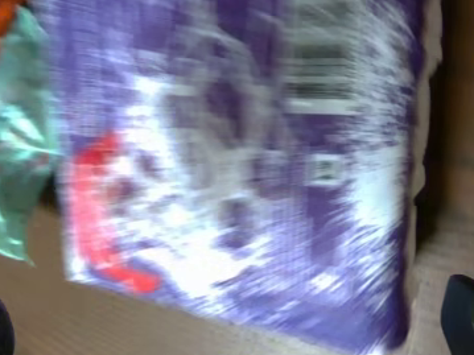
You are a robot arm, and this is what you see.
> State whether the green packet located at (8, 153) appears left or right of the gripper.
left
> Would the hand remain short of the green packet located at (8, 153) following a 20 centimetres forward move along its axis? (Y/N)
N
